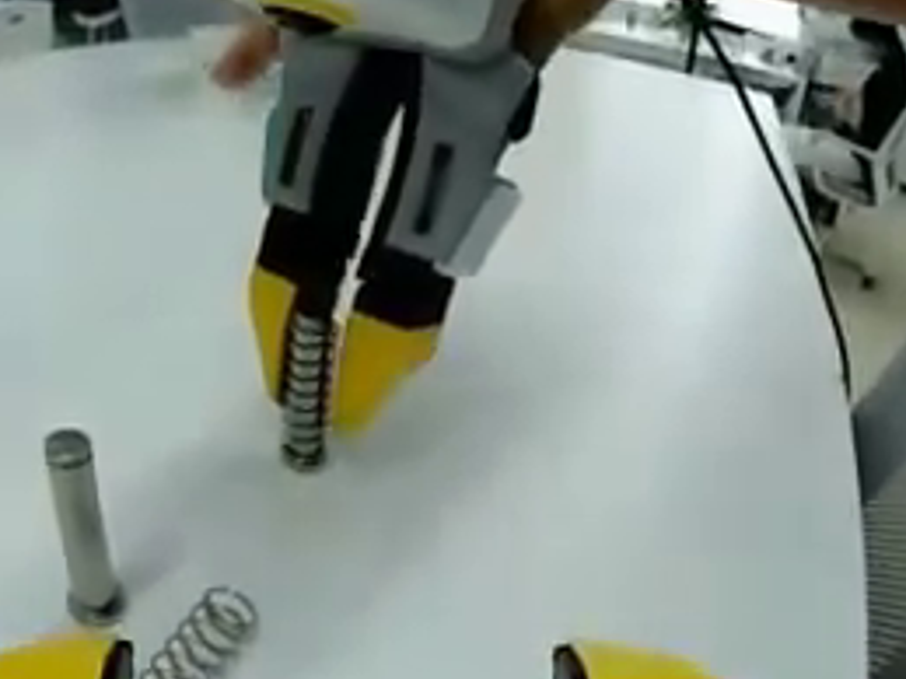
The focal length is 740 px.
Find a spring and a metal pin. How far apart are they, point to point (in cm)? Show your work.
Spring: at (309, 365), depth ≈ 24.3 cm
Metal pin: at (89, 582), depth ≈ 17.5 cm
Difference in the image plane ≈ 7.5 cm
Depth difference = 24.3 - 17.5 = 6.8 cm
Straight-line distance = sqrt(difference in the image plane^2 + depth difference^2) = sqrt(7.5^2 + 6.8^2) = 10.1 cm
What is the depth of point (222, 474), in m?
0.24
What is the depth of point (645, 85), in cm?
132.6
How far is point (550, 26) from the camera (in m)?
0.20
